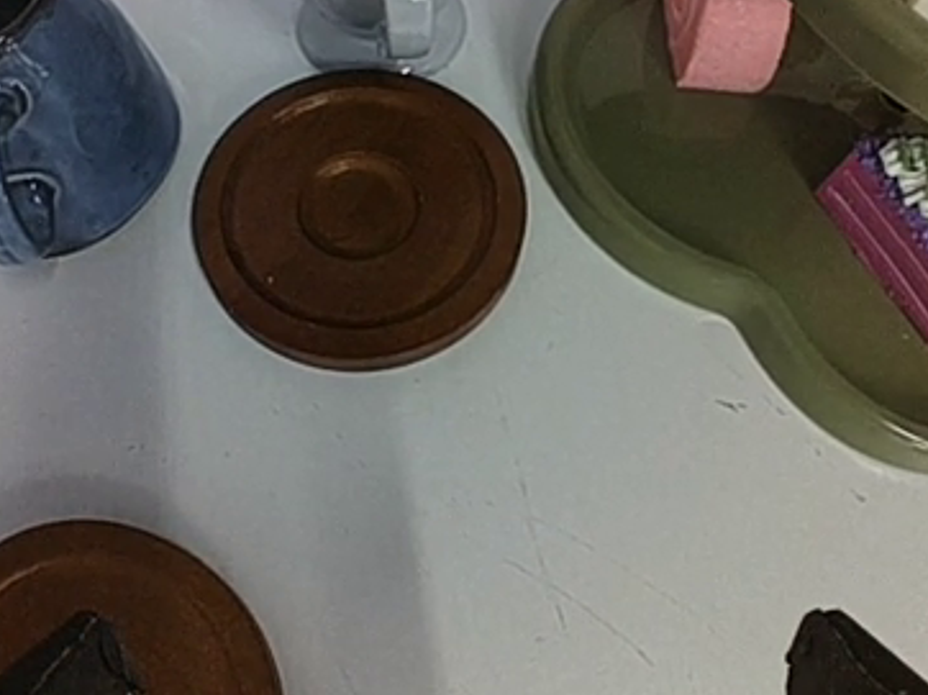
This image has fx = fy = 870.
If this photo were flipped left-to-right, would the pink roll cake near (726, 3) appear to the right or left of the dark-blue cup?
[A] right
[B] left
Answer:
[B]
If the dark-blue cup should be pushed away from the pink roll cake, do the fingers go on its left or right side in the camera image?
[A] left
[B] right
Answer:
[B]
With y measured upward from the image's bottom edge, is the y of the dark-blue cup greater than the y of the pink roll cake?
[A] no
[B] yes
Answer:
[A]
